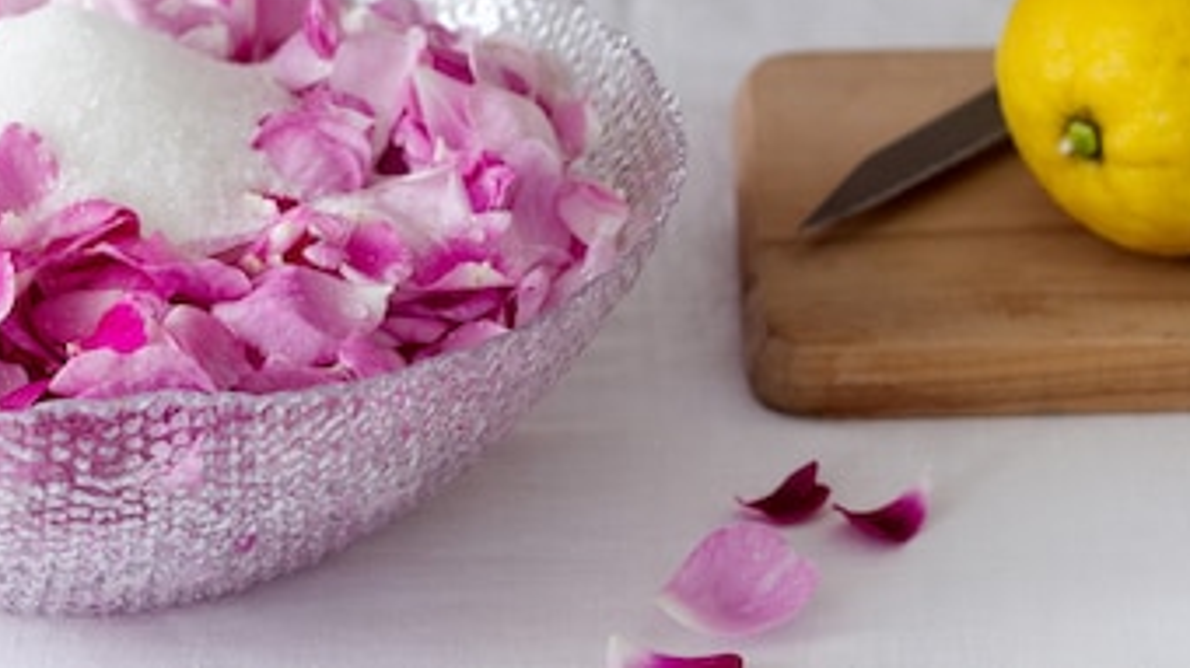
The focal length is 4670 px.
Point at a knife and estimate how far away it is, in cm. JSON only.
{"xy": [915, 159], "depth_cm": 102.8}
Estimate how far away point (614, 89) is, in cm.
98.9
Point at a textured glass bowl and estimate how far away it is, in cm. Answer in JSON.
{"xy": [120, 452], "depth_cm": 84.9}
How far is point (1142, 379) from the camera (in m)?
0.969
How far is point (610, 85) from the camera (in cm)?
99.0
